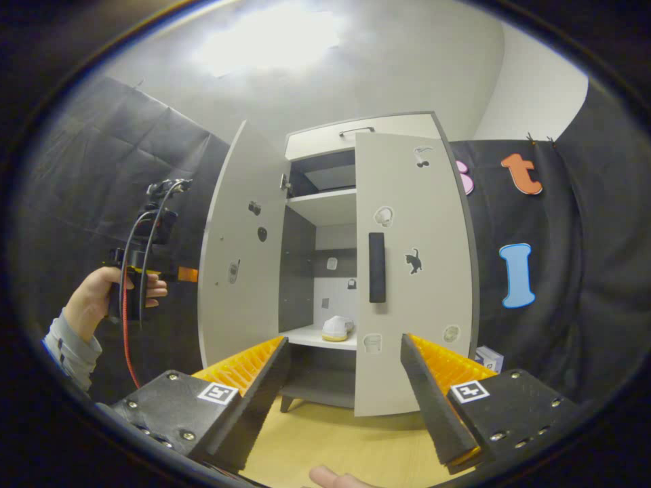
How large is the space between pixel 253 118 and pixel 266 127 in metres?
0.21

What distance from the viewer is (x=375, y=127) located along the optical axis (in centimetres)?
61.0

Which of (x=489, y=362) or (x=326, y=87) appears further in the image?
(x=326, y=87)

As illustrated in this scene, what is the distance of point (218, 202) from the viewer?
15.29 inches

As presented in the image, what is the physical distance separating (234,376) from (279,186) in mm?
598

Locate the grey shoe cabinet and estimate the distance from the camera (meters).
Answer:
[344,135], 0.639 meters

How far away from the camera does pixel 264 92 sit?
1.46 m

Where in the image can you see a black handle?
[376, 266]

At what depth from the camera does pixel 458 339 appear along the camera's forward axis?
350mm

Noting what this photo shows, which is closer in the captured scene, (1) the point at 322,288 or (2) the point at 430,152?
(2) the point at 430,152

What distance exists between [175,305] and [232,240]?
2.556 ft

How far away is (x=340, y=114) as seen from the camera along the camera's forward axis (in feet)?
6.03

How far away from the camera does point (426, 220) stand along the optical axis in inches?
17.47

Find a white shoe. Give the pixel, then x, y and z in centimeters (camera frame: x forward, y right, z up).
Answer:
[336,328], at (50.4, 2.5, -23.8)

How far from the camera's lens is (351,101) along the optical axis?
1.67 meters

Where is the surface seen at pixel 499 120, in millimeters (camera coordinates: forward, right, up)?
(1244, 1634, 1404)

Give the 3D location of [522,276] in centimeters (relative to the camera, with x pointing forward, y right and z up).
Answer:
(63.3, 83.5, -15.2)

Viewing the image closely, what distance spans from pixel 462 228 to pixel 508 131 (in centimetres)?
184.5

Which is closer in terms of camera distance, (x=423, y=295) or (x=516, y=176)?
(x=423, y=295)

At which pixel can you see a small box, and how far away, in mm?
(489, 357), 385 mm

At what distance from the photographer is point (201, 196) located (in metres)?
0.82
